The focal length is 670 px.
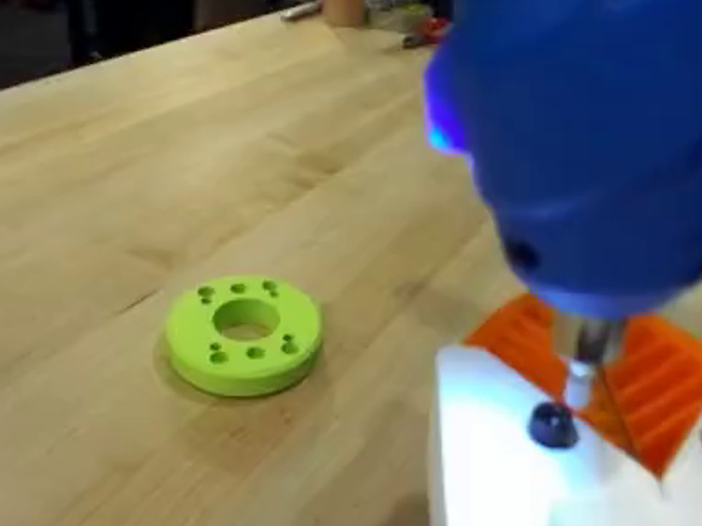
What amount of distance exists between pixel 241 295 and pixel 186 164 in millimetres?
196

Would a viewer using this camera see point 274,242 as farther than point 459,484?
Yes

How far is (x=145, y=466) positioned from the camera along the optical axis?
32.8 centimetres

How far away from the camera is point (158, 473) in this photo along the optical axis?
32.6 cm

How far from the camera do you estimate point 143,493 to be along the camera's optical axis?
31.7 cm

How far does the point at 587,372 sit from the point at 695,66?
0.180 ft

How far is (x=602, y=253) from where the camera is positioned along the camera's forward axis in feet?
0.271

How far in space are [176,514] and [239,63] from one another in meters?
0.538

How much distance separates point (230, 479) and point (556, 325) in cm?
25.6

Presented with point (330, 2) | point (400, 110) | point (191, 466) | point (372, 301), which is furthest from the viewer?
point (330, 2)

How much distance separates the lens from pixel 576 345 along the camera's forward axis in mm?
102

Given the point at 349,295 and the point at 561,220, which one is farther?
the point at 349,295

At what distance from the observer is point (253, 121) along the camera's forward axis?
62.3 centimetres

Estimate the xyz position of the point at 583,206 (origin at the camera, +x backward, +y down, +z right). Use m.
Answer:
(-0.079, -0.007, 0.028)

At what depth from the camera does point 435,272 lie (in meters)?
0.469

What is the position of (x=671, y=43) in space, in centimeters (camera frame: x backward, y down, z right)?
(-6.3, -2.1, 3.1)

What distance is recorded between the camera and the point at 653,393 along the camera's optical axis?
108mm

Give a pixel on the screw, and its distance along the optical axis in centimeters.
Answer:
[554, 422], 9.0 centimeters
